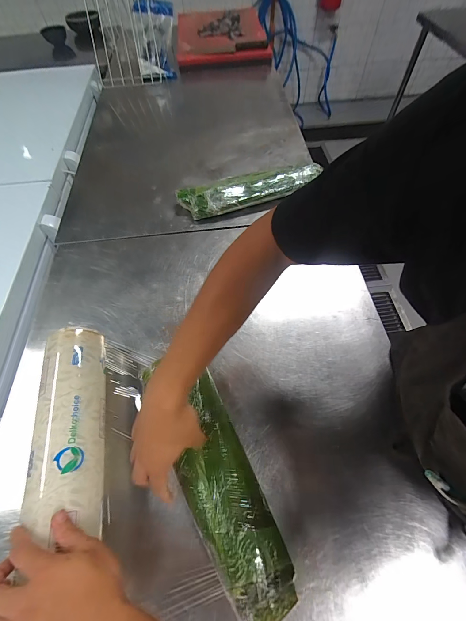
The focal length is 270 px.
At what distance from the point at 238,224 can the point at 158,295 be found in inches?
11.20

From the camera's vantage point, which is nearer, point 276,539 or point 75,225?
point 276,539

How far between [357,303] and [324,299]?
67mm

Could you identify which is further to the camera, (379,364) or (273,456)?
(379,364)

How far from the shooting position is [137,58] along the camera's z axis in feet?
4.063

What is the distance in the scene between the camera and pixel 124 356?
486 millimetres

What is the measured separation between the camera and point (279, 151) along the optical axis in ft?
2.842

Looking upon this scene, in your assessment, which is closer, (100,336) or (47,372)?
(47,372)

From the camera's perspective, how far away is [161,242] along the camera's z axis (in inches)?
26.46

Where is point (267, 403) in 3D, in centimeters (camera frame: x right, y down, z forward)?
(5.9, 15.9, 46.7)

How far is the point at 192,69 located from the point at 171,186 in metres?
0.878

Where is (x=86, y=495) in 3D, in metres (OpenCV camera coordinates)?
(-0.188, 0.239, 0.353)

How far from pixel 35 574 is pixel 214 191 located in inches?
27.74

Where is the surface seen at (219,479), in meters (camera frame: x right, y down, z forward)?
(-0.017, 0.225, 0.364)

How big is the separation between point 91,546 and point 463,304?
49.0cm

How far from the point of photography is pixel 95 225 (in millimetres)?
715

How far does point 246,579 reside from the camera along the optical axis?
306mm

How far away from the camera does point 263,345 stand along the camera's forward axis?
0.518m

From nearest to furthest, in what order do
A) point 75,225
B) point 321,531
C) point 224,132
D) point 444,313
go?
point 444,313
point 321,531
point 75,225
point 224,132

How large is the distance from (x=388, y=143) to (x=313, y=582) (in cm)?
51.1

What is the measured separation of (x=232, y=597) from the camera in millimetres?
308

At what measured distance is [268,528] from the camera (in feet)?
1.106

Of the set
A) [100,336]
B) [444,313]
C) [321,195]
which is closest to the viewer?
[321,195]
